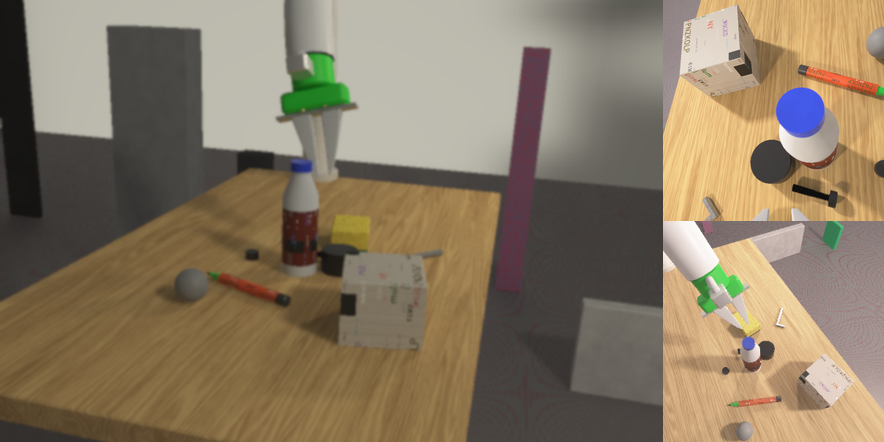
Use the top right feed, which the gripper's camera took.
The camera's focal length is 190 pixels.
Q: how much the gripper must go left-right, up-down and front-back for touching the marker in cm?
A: right by 9.3, then up by 10.7, then forward by 14.5
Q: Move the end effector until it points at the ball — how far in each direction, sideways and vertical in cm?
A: right by 13.7, then up by 15.6
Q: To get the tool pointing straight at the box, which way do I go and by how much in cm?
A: left by 8.3, then up by 14.5
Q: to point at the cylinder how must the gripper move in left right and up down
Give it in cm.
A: left by 0.9, then up by 0.1
